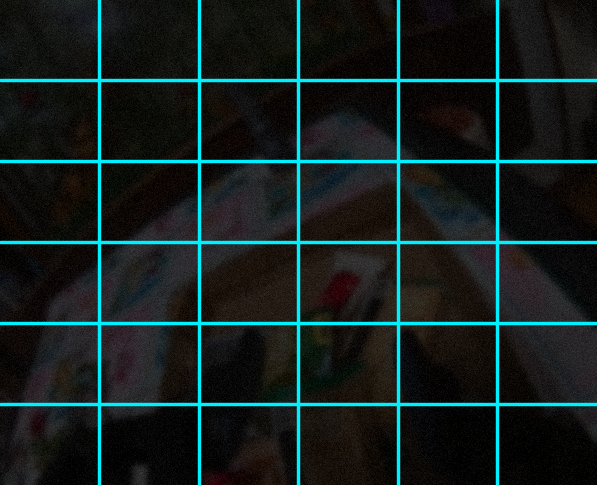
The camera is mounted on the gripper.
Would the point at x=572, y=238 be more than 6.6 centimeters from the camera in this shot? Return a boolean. true
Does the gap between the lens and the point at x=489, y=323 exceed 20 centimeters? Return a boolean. false
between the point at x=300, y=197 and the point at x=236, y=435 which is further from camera The point at x=300, y=197 sits farther back.
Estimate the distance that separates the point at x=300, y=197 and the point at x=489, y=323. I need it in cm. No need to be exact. 28 centimeters or so.
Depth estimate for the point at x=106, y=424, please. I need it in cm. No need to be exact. Close to 6 centimeters.
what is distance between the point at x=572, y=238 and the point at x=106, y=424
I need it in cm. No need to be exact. Straight line: 26 centimeters.
